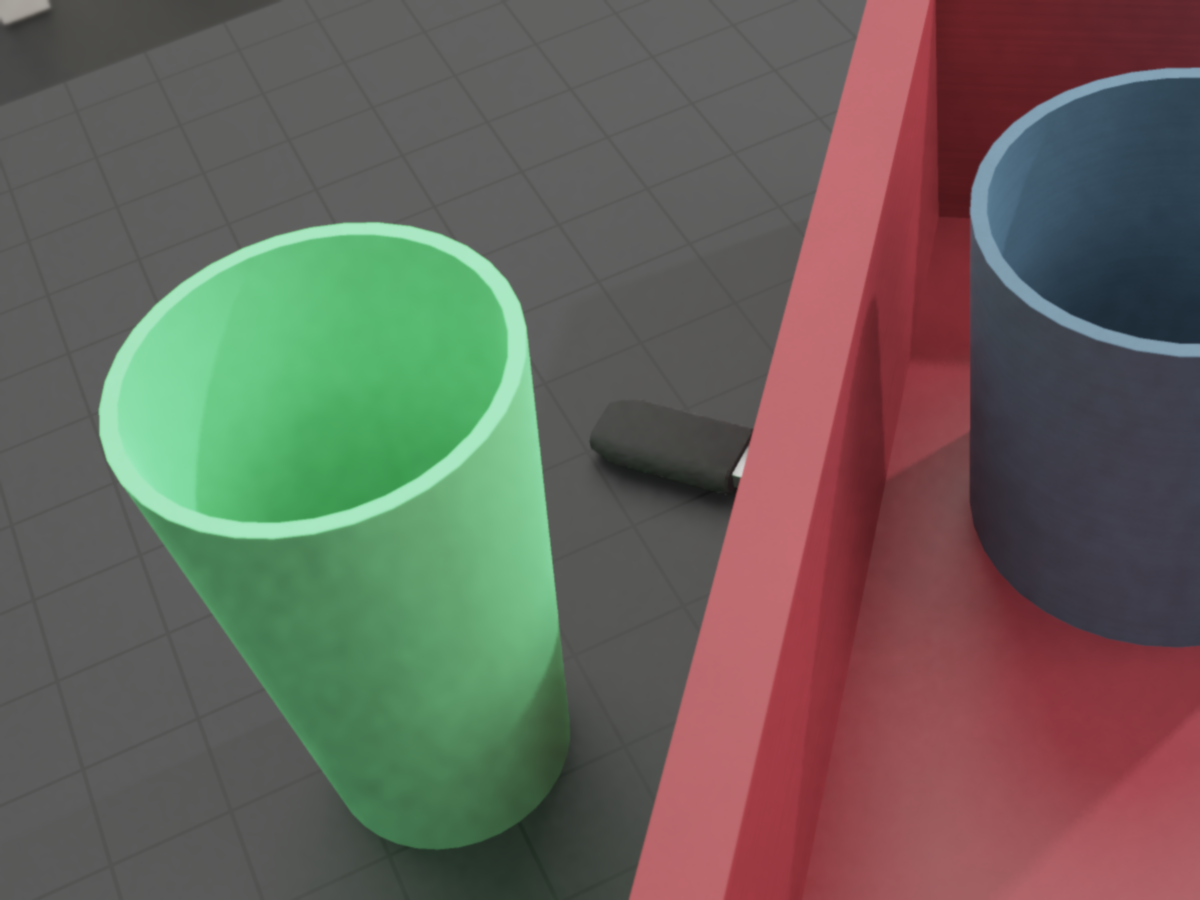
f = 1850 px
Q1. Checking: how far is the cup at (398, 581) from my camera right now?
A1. Around 297 mm.

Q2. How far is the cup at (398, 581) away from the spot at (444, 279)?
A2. Around 59 mm.

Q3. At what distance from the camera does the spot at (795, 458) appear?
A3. Around 328 mm.

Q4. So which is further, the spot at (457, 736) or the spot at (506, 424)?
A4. The spot at (457, 736).

